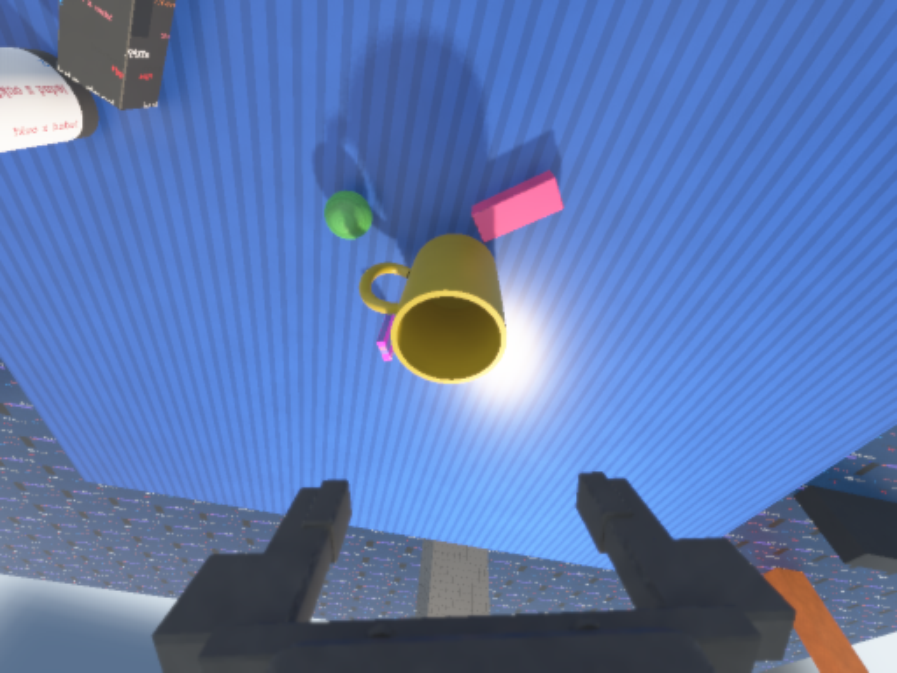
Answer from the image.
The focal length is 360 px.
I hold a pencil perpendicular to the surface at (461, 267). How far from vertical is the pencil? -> 89°
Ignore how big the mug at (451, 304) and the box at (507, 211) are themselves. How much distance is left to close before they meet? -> 0.008 metres
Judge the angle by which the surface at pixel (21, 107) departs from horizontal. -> 90°
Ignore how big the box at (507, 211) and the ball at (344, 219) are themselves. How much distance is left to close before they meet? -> 0.086 metres
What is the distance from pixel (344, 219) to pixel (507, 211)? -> 0.133 metres
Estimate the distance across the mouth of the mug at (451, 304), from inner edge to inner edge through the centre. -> 0.079 metres
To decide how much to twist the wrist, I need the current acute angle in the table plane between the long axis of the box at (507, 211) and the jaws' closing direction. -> 25°
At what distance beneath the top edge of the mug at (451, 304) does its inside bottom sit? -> 0.107 metres
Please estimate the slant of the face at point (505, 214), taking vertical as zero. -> 90°
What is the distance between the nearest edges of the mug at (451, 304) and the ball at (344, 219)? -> 0.027 metres
